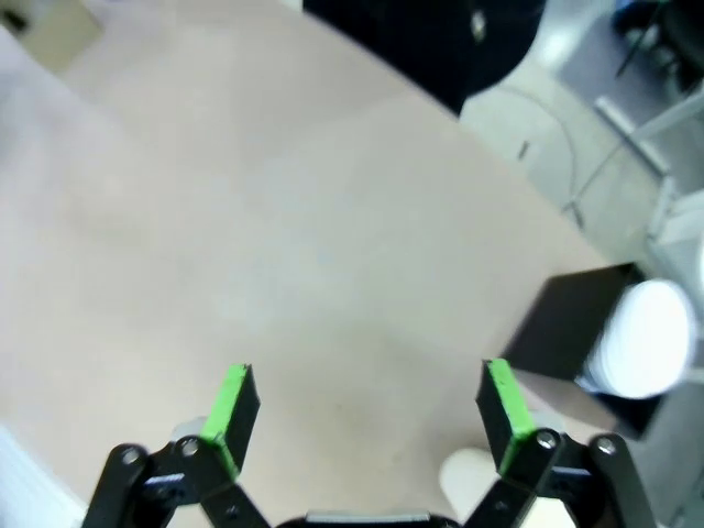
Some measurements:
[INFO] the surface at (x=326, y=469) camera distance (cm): 36.6
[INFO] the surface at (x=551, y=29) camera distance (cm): 151.3
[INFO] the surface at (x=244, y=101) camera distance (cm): 38.6
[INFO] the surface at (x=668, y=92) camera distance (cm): 157.5
